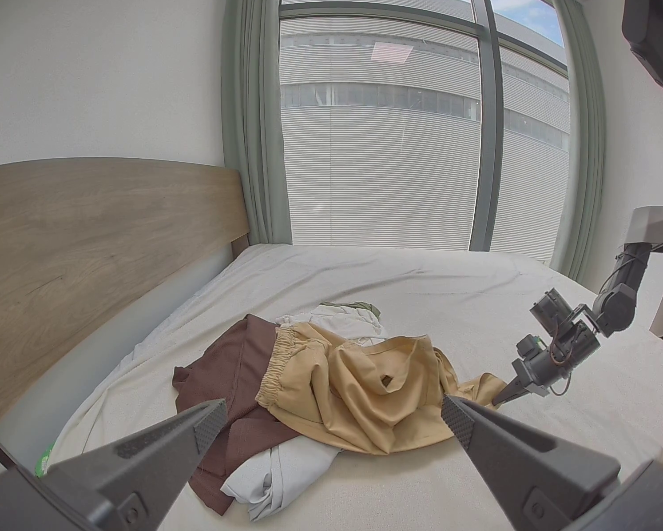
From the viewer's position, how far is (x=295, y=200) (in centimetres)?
146.3

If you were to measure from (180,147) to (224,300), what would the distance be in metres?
0.679

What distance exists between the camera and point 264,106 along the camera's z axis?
112.7 cm

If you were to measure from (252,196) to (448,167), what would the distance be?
1282 millimetres

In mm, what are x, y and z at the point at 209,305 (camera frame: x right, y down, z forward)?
(-393, 122, 680)

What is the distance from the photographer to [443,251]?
54.45 inches

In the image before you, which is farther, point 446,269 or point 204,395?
point 446,269

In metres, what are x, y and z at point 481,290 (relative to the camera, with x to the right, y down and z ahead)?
(0.596, 0.091, 0.815)

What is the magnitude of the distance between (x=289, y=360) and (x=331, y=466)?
17.1 cm

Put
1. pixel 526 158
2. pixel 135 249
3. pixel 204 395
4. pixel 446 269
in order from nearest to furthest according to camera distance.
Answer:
pixel 204 395 < pixel 135 249 < pixel 446 269 < pixel 526 158

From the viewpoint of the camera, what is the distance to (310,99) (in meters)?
1.282

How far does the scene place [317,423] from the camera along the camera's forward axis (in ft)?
0.898

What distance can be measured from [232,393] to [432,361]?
0.314 metres

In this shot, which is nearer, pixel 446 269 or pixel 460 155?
pixel 446 269

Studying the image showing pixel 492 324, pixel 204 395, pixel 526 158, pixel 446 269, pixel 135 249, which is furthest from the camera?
pixel 526 158

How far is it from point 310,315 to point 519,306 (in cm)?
74.6

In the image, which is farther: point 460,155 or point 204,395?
point 460,155

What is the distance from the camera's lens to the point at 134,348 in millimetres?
451

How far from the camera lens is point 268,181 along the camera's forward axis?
1.285 meters

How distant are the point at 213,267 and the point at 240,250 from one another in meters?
0.359

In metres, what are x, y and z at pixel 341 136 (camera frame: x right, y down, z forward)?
(0.065, -0.812, 1.351)

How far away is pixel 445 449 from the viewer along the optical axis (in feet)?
0.880

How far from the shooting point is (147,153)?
612 mm
